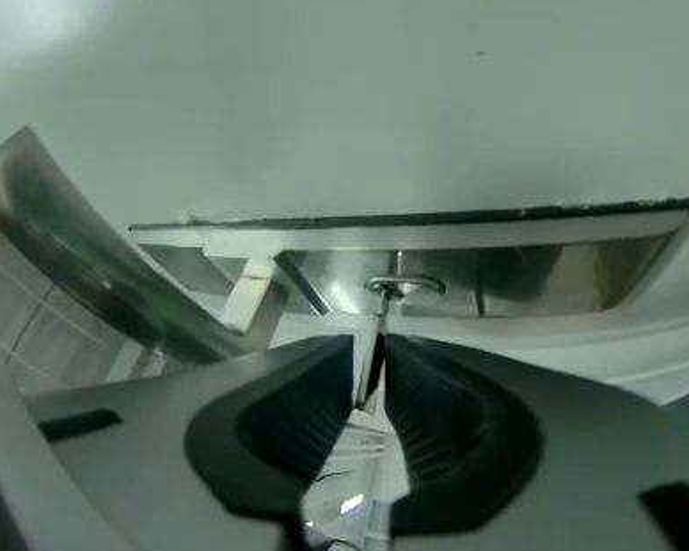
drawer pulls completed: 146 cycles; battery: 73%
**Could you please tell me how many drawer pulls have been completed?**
146 cycles

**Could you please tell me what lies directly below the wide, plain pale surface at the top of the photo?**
A recessed, shiny panel

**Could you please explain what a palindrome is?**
A palindrome is a word or phrase that reads the same forwards and backwards.

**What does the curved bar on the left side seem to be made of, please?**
Shiny metal

**Is the spot at (562, 267) or is the spot at (416, 98) the farther one from the camera?**
spot at (562, 267)

**Please report the distance between the lens and the spot at (384, 123). Answer in millimeters.**
71

**Is the spot at (402, 285) less than 60 millimeters away from where the picture was taken? (yes/no)**
No

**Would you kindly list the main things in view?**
Black gripper fingers, a curved bar, a pale surface, a recessed strip and tiles

